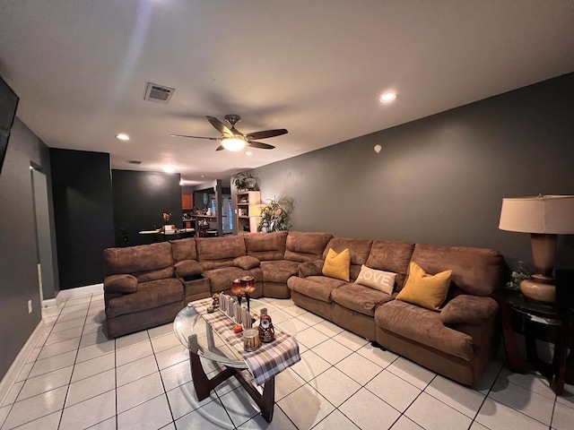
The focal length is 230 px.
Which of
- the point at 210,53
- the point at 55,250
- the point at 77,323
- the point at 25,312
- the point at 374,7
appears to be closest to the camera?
the point at 374,7

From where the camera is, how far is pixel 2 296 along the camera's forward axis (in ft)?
6.81

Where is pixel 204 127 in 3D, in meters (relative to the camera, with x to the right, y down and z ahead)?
(-1.10, -1.17, 3.11)

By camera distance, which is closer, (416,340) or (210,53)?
(210,53)

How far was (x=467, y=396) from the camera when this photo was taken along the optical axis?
181cm

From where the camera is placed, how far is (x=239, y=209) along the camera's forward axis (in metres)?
6.48

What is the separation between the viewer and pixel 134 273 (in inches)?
131

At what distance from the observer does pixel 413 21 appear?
4.63 feet

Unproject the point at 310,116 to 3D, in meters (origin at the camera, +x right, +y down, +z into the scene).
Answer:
(0.29, -1.21, 2.83)

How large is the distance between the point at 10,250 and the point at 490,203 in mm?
4969

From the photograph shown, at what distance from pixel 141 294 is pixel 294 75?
3.01 metres

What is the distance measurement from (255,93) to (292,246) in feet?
9.25

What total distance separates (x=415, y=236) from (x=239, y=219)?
180 inches

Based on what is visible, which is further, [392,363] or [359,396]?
[392,363]

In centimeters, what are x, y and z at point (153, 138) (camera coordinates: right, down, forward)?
(-204, -117, 355)

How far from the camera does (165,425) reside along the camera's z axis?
162 cm

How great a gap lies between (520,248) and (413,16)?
7.92 feet

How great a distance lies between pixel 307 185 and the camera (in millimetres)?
4785

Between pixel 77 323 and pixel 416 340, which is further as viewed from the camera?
pixel 77 323

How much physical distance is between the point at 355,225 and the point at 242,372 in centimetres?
271

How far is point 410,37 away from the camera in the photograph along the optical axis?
60.6 inches

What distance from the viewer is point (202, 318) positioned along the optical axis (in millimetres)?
2264

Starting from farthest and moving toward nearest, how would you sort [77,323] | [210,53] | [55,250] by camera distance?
[55,250] > [77,323] > [210,53]
